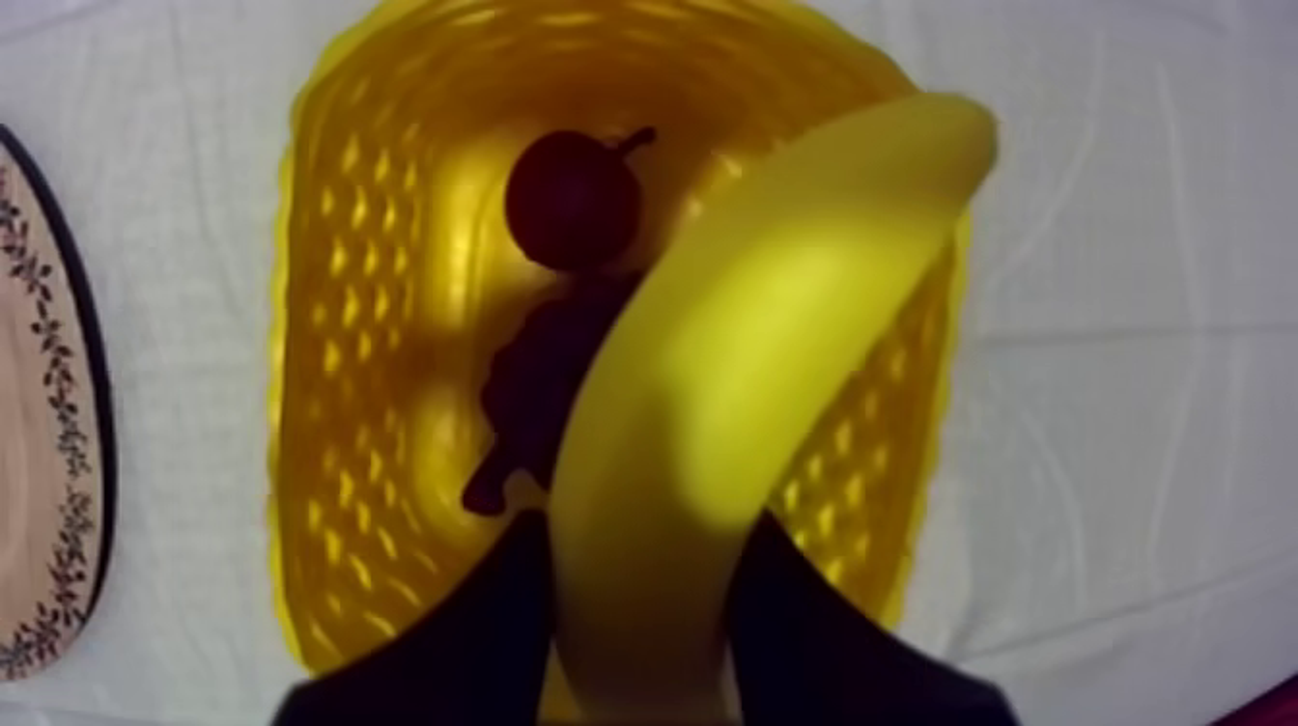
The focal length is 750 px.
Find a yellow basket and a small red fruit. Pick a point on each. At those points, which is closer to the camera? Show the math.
Yellow basket: at (310, 387), depth ≈ 17.5 cm
Small red fruit: at (576, 192), depth ≈ 24.6 cm
Comparison: 17.5 < 24.6
Answer: yellow basket
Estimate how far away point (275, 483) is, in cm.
16.1
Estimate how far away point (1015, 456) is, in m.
0.32
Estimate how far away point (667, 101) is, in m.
0.24
